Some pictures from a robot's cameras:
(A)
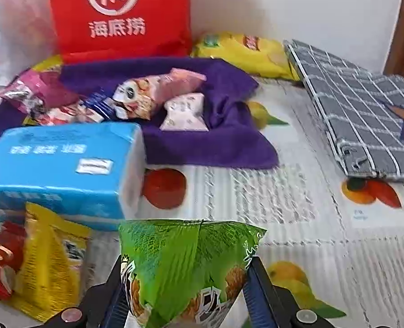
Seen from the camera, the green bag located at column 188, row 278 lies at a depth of 8 cm.
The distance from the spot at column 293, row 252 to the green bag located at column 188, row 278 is 16 cm.
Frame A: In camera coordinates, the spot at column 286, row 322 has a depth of 7 cm.
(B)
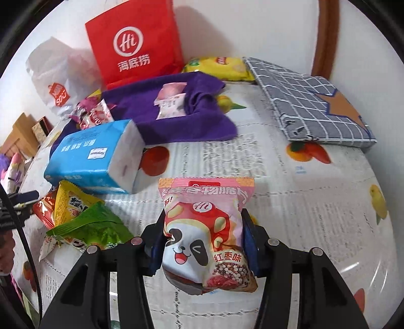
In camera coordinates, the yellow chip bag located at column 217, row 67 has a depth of 33 cm.
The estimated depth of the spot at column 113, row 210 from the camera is 17 cm.
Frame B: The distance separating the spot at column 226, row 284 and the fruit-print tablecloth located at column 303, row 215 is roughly 13 cm.
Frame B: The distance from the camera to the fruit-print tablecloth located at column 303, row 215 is 14 cm.
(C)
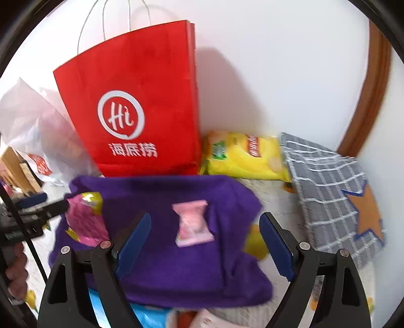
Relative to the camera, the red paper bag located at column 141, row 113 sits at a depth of 19 cm.
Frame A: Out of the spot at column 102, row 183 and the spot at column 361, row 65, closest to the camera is the spot at column 102, row 183.
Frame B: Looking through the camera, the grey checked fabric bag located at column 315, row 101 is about 26 cm away.
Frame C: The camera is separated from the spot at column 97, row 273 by 4 cm.
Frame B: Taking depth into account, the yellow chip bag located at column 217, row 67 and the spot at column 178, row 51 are 11 cm apart.
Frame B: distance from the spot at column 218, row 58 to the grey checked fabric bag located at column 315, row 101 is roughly 28 cm
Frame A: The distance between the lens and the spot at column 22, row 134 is 23 cm.
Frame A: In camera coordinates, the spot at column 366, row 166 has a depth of 26 cm.
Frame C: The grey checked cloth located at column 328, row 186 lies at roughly 27 cm from the camera.
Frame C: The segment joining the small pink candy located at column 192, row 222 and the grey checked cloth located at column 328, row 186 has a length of 30 cm.
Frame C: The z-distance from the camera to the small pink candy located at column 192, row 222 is 23 cm.
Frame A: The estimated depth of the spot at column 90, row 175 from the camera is 19 cm.
